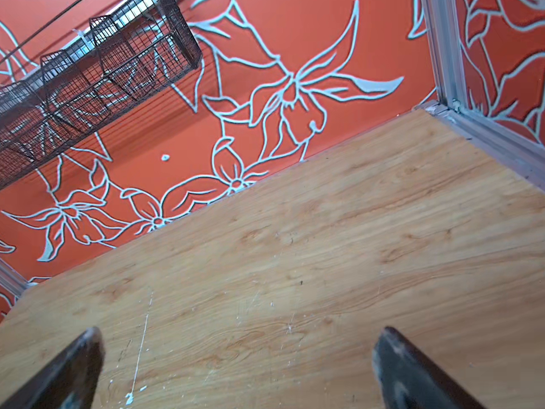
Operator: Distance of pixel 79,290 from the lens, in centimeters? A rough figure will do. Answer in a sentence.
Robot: From the lens, pixel 79,290 is about 64cm away.
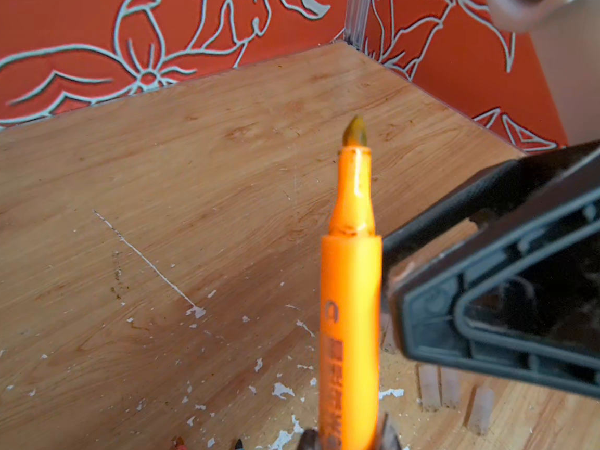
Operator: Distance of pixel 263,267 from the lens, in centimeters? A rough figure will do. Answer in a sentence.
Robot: From the lens, pixel 263,267 is about 38cm away.
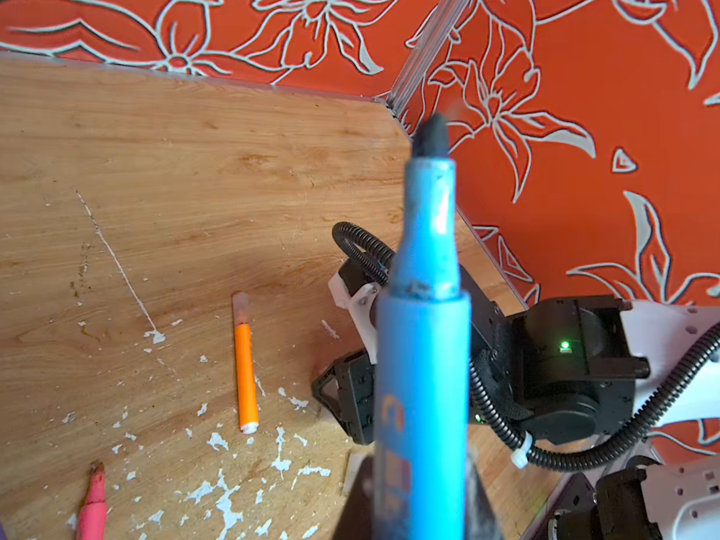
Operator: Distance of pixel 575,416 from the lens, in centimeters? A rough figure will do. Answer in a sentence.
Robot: From the lens, pixel 575,416 is about 23cm away.
